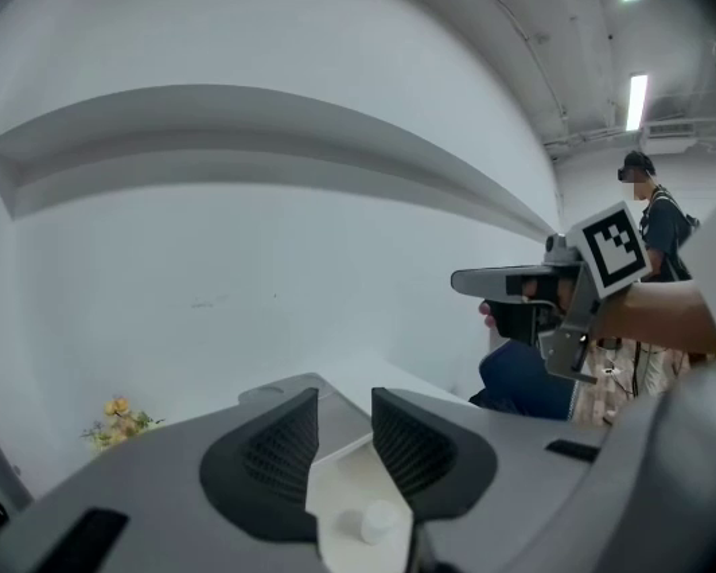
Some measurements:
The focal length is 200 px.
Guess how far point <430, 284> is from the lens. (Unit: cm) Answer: ~79.2 cm
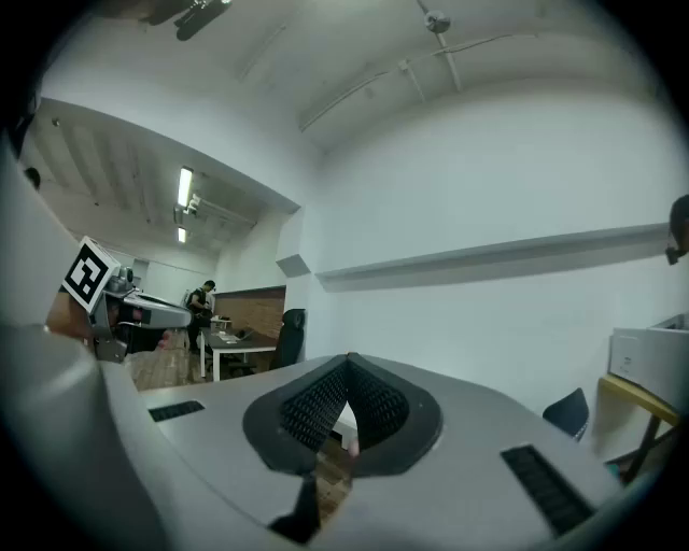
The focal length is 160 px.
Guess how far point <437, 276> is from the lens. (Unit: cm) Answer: ~93.5 cm
